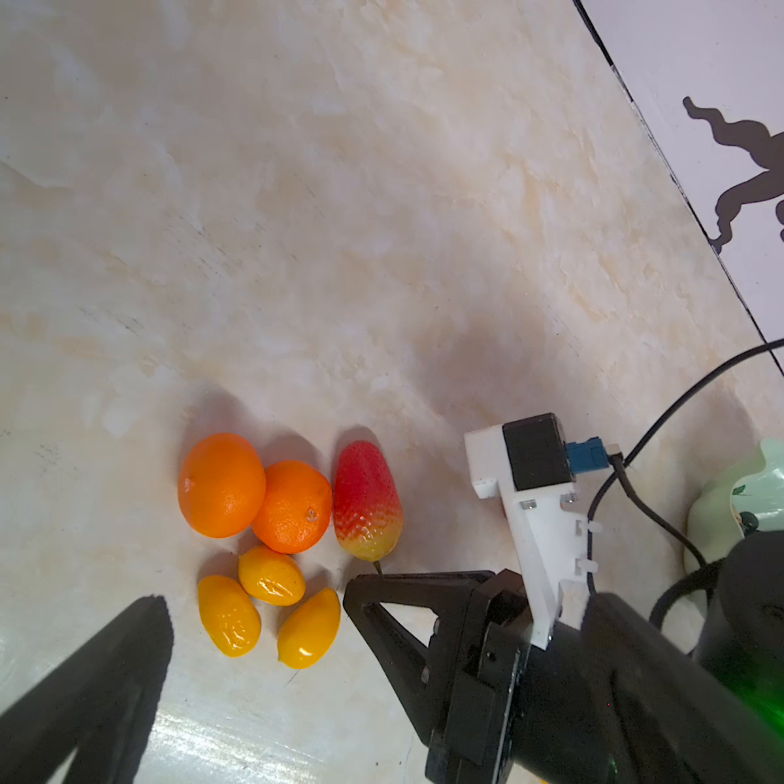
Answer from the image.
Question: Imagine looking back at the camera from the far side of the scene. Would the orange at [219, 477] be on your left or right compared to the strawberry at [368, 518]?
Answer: right

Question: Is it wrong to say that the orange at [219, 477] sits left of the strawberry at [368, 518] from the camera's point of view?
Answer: no

